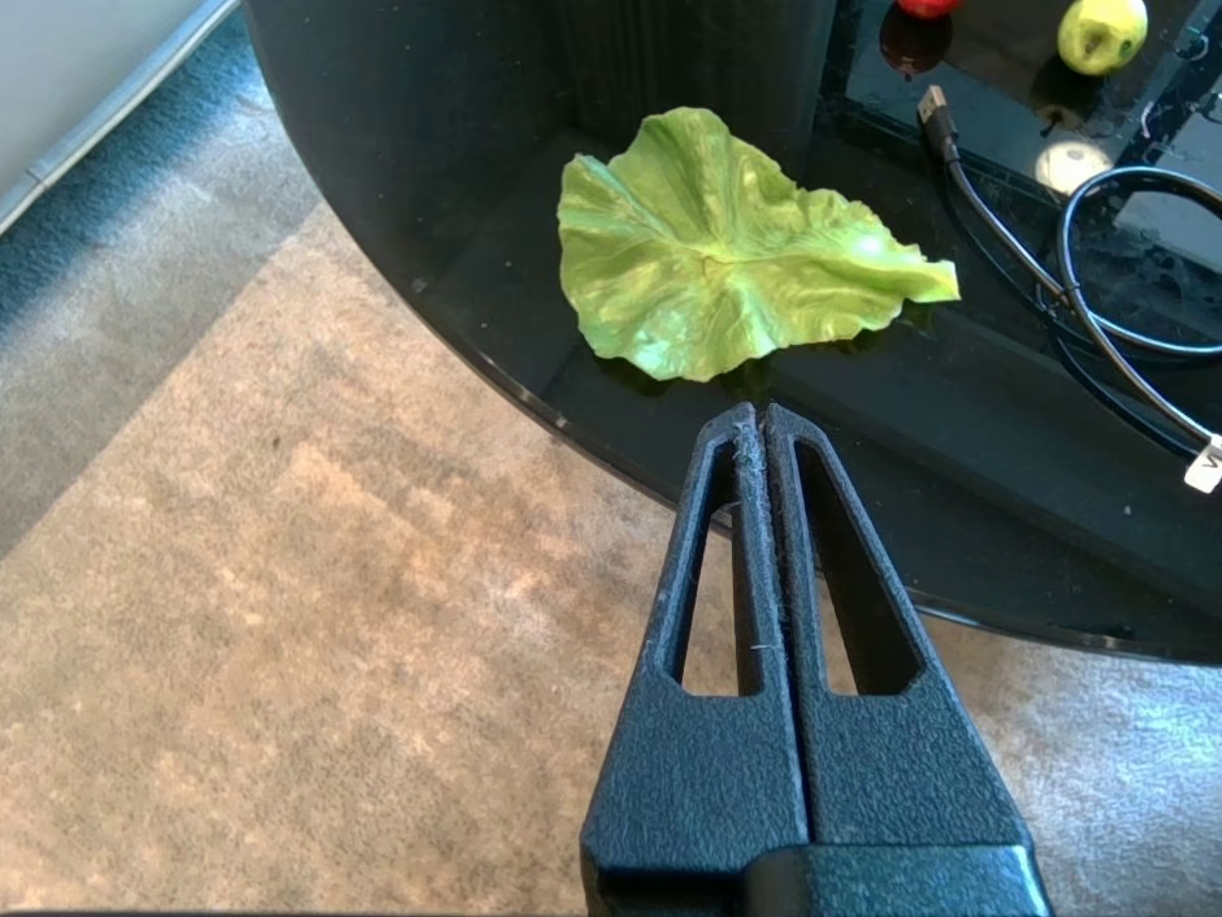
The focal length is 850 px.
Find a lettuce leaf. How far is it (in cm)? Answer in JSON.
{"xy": [713, 254], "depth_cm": 34.5}
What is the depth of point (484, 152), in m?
0.38
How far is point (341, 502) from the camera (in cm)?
78.2
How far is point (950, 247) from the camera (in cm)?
35.5
